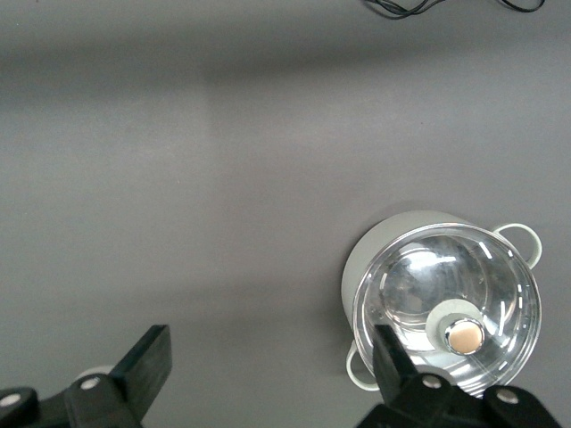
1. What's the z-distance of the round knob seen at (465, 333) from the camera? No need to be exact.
38 cm
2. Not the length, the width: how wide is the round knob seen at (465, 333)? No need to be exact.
4 cm
